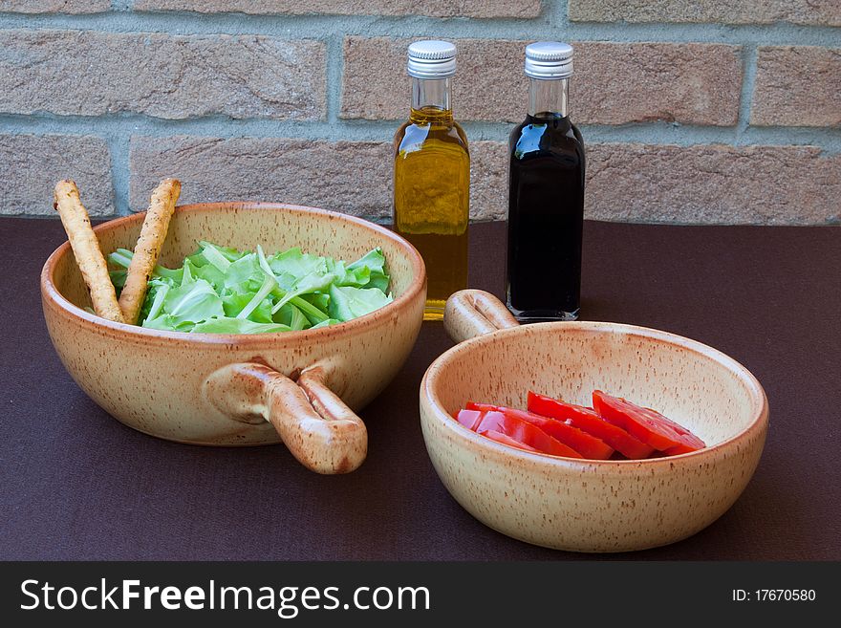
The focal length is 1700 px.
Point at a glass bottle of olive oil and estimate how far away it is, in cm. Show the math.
Position in the image: (434, 176)
Edge pixels: (428, 40), (440, 317)
Size in the image = √((440 − 428)² + (317 − 40)²) = 277 px
True size ≈ 15.1 cm
Depth = focal length × true size ÷ size in the image = 1700 × 15.1 ÷ 277 = 92.7 cm
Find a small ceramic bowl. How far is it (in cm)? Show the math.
Position in the image: (242, 366)
Edge pixels: (53, 340), (411, 343)
Size in the image = √((411 − 53)² + (343 − 340)²) = 358 px
True size ≈ 16.4 cm
Depth = focal length × true size ÷ size in the image = 1700 × 16.4 ÷ 358 = 77.9 cm
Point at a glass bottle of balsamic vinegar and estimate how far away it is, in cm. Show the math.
Position in the image: (546, 194)
Edge pixels: (544, 318), (549, 43)
Size in the image = √((549 − 544)² + (318 − 43)²) = 275 px
True size ≈ 14.8 cm
Depth = focal length × true size ÷ size in the image = 1700 × 14.8 ÷ 275 = 91.5 cm
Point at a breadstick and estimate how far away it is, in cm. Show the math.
Position in the image: (148, 248)
Edge pixels: (125, 320), (171, 179)
Size in the image = √((171 − 125)² + (320 − 179)²) = 148 px
True size ≈ 7.5 cm
Depth = focal length × true size ÷ size in the image = 1700 × 7.5 ÷ 148 = 86.1 cm
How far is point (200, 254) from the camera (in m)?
0.900
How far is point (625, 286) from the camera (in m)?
1.009
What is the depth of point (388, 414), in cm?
84.9
